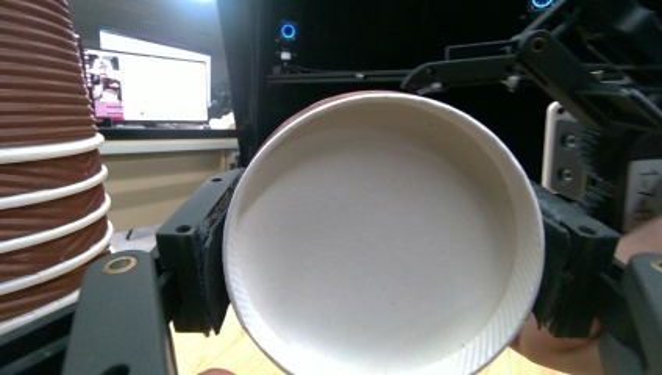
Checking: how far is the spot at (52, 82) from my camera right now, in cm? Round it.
12cm
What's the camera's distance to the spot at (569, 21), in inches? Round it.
5in
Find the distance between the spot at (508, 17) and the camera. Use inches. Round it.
38in
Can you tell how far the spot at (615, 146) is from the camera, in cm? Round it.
12cm
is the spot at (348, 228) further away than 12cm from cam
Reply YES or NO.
NO
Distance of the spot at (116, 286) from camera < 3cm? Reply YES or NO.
NO
